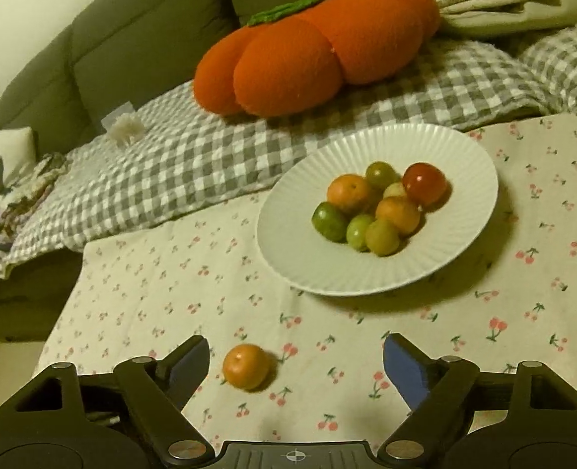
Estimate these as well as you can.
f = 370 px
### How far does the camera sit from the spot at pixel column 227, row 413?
10.0 inches

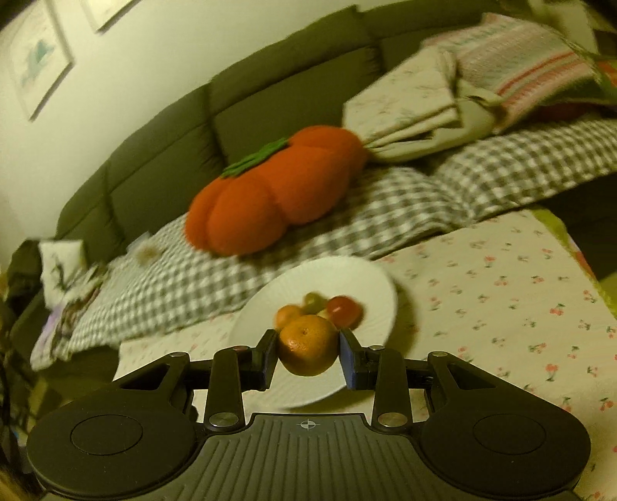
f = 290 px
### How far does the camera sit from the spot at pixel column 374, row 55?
26.2 inches

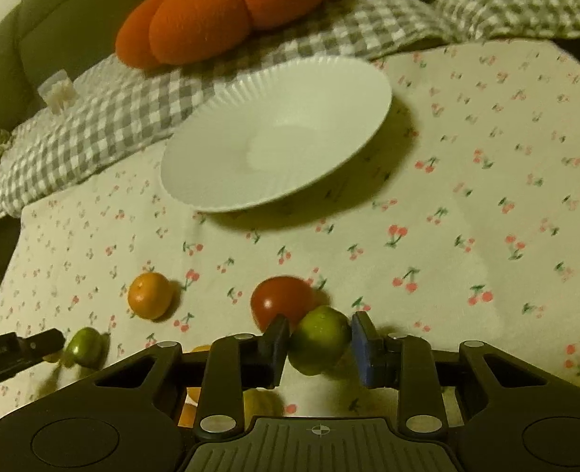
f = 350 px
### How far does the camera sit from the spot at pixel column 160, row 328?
9.5 inches

